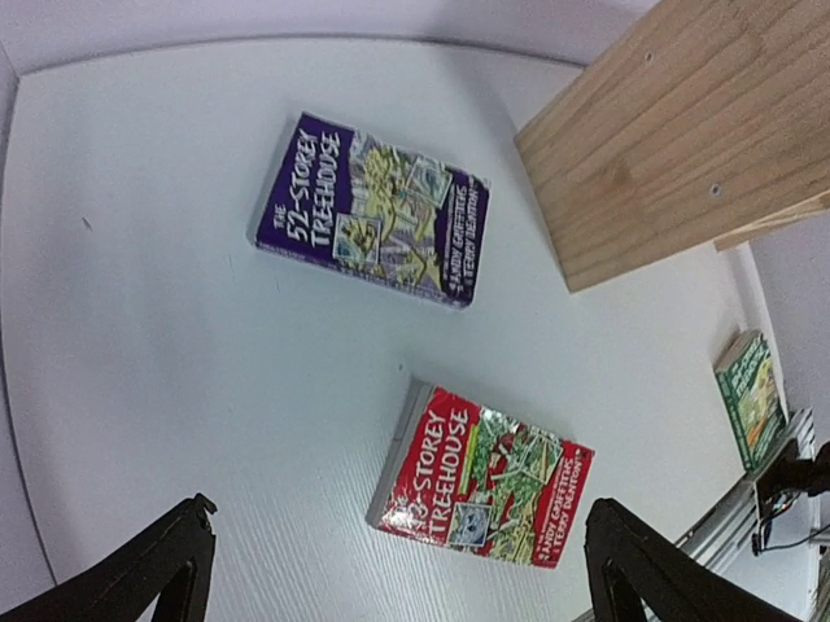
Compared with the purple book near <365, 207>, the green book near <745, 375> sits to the right in the photo.
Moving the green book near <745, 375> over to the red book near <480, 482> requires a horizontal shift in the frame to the left.
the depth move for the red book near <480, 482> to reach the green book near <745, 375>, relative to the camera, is farther
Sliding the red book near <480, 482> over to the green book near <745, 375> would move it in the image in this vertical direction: up.
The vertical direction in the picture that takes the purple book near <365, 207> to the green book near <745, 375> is down.
